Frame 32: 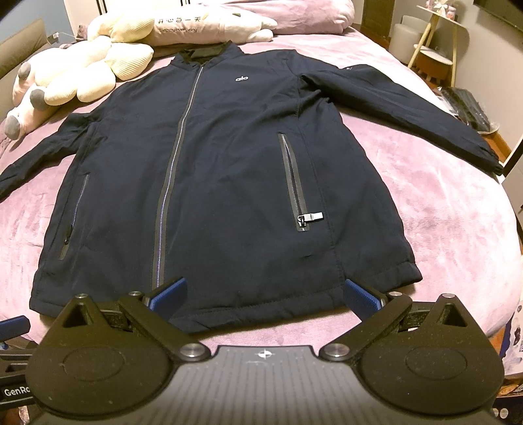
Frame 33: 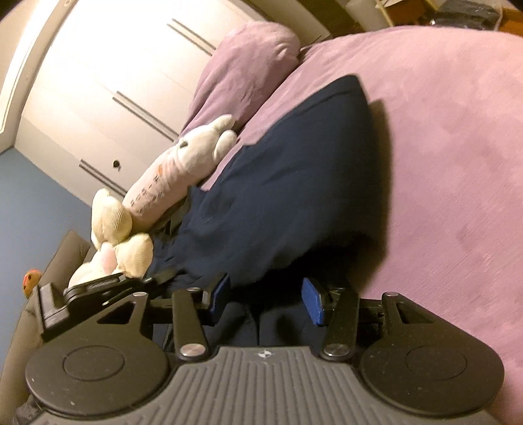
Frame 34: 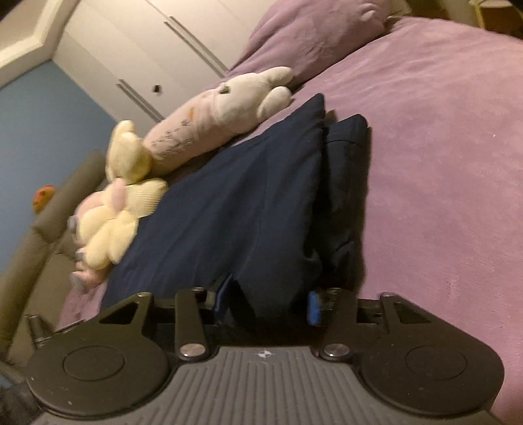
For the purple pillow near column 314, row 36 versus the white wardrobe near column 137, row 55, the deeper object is the white wardrobe.
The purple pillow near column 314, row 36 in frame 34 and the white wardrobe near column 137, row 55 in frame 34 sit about 195.2 centimetres from each other.
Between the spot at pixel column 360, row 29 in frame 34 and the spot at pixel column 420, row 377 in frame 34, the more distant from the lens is the spot at pixel column 360, row 29 in frame 34.
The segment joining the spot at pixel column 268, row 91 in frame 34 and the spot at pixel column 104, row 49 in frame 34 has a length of 222.1 centimetres.
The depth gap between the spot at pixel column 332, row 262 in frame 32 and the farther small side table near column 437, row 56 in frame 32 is 100.4 centimetres.
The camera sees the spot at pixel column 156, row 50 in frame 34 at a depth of 154.3 centimetres.
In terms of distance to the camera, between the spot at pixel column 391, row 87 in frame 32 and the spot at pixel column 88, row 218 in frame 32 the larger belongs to the spot at pixel column 391, row 87 in frame 32.
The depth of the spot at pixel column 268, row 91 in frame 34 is 50.1 centimetres.
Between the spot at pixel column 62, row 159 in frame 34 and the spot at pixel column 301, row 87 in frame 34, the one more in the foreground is the spot at pixel column 301, row 87 in frame 34.
